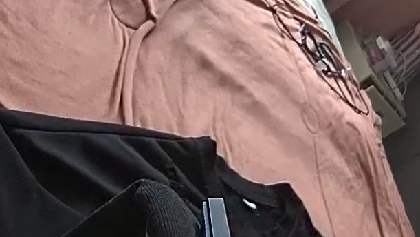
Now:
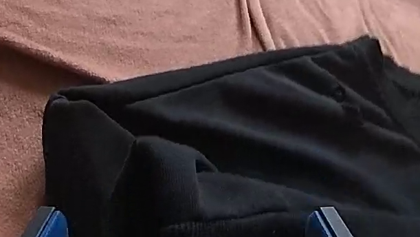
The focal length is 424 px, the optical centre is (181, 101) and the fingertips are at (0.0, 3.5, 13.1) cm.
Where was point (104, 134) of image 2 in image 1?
out of view
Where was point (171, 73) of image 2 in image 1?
[49, 117]
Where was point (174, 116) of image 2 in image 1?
[44, 148]
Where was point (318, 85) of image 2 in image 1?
[156, 162]
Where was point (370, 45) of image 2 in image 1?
[208, 145]
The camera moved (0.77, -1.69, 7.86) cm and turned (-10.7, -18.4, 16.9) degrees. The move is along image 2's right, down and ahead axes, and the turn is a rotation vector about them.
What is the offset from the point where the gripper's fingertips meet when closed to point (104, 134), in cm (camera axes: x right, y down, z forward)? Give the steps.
Same point in image 1: out of view, so can't triangulate
Depth by eye ≈ 17.5 cm
Right of the camera = (x − centre x) × depth / focal length = (104 − 181) × 17.5 / 424 = -3.2 cm
Down from the camera = (y − centre y) × depth / focal length = (134 − 101) × 17.5 / 424 = 1.4 cm
Offset = (right, down, depth) − fingertips = (-3.2, 1.4, 17.5) − (0.0, 3.5, 13.1) = (-3.2, -2.1, 4.4) cm
Would closing now pinch that exact spot? no
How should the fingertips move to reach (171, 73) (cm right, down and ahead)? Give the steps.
Same point in image 1: (49, 117)
Lens distortion: too large to triangulate
Depth by eye ≈ 24.1 cm
Right of the camera = (x − centre x) × depth / focal length = (171 − 181) × 24.1 / 424 = -0.6 cm
Down from the camera = (y − centre y) × depth / focal length = (73 − 101) × 24.1 / 424 = -1.6 cm
Offset = (right, down, depth) − fingertips = (-0.6, -1.6, 24.1) − (0.0, 3.5, 13.1) = (-0.6, -5.1, 11.0) cm
Would closing now pinch that exact spot? no
